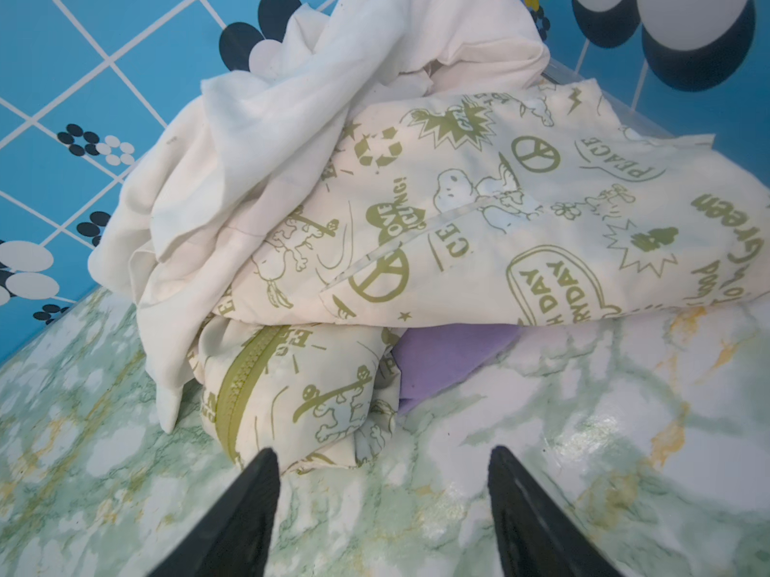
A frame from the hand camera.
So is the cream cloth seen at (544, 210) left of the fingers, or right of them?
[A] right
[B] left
[A] right
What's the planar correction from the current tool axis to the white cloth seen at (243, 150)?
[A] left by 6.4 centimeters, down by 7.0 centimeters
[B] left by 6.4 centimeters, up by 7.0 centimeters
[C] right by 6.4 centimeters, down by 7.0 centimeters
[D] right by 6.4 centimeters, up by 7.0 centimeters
[B] left by 6.4 centimeters, up by 7.0 centimeters
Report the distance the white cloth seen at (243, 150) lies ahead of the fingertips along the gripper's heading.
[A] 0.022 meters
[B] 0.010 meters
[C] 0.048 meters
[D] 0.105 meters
[D] 0.105 meters
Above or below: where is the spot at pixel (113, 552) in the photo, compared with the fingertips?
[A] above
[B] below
[B] below
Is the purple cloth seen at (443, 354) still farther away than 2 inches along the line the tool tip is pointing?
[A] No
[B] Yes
[B] Yes
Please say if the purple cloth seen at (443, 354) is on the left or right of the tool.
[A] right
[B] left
[A] right
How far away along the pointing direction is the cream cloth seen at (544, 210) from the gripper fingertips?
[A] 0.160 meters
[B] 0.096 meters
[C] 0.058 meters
[B] 0.096 meters
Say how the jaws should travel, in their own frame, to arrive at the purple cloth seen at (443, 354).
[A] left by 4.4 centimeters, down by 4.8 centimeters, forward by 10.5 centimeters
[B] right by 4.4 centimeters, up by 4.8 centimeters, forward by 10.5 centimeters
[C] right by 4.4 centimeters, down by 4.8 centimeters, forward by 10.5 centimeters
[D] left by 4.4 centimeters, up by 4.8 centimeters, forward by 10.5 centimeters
[C] right by 4.4 centimeters, down by 4.8 centimeters, forward by 10.5 centimeters
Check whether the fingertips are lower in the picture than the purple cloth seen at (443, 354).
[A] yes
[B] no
[A] yes
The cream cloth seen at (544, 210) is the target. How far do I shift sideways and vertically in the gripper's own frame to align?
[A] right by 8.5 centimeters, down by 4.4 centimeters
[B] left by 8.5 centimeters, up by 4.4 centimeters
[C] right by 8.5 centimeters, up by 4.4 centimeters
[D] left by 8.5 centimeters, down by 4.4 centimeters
[C] right by 8.5 centimeters, up by 4.4 centimeters
